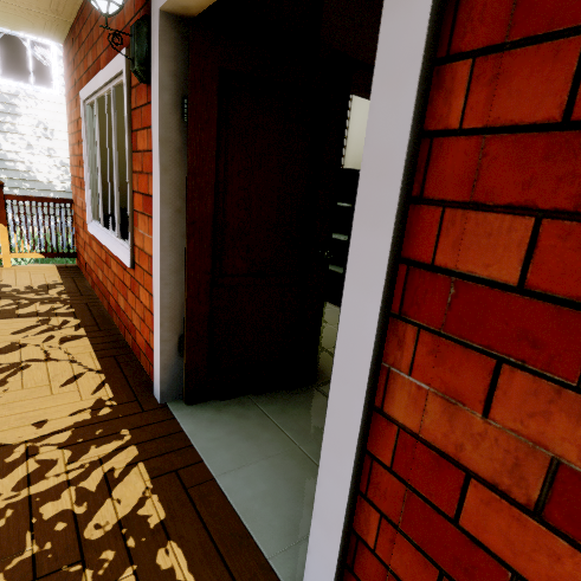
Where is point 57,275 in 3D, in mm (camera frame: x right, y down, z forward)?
(-3004, -185, 5051)

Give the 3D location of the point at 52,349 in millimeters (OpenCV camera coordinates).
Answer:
(-1826, 465, 2988)

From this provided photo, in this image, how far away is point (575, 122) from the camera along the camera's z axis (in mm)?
543

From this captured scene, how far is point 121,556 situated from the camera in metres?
1.40

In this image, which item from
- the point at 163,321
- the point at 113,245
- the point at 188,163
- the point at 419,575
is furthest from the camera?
the point at 113,245

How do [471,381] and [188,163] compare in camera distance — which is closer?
[471,381]

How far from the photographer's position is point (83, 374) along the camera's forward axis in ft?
8.74

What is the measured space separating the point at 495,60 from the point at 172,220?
181cm

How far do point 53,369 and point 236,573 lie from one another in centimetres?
202

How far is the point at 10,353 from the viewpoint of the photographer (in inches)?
113

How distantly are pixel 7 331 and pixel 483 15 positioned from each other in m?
3.80

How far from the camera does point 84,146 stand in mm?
4114

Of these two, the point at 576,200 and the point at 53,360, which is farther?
the point at 53,360

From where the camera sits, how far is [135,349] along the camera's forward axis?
9.85ft

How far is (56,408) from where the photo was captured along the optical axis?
2.25 metres

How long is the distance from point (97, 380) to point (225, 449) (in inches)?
44.9

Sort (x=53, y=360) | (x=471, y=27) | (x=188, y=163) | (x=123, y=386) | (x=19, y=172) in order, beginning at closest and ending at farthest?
(x=471, y=27)
(x=188, y=163)
(x=123, y=386)
(x=53, y=360)
(x=19, y=172)

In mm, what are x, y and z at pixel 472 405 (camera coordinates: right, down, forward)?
(347, 219, 697)

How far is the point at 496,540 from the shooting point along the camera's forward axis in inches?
26.4

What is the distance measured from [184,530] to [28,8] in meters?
4.97

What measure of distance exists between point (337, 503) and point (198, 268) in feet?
5.12

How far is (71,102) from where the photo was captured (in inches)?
188

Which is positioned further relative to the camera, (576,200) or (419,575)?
(419,575)
